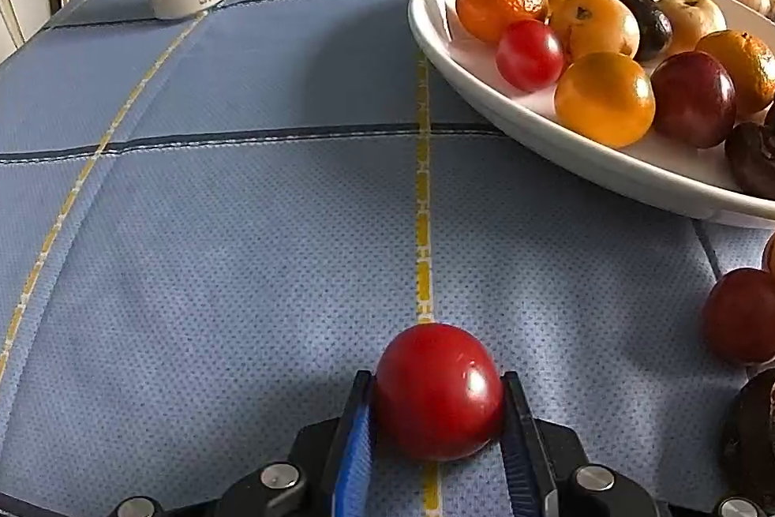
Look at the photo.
Operator: Which way should the gripper drift, right or left, to bump into the white plate @ (657, 172)?
A: left B: right
Robot: B
Operator: To push the red tomato @ (530, 51) off the nearer of the photo's left and right edges, which side of it do I poke, right or left?
A: left B: right
Robot: A
Operator: In a depth map coloured red for near and blue for far, would the red tomato @ (530, 51) be redder than the red fruit @ (438, 386)?
A: yes B: no
Robot: B
Operator: Ignoring the half of the frame that the part of the white plate @ (657, 172) is in, which half remains to look at, left or right?
A: left B: right
Robot: A
Operator: If this were one lens of a stereo pair, which would show the larger disparity between left and right images: the red tomato @ (530, 51) or the red fruit @ (438, 386)?
A: the red fruit B: the red tomato
Robot: A
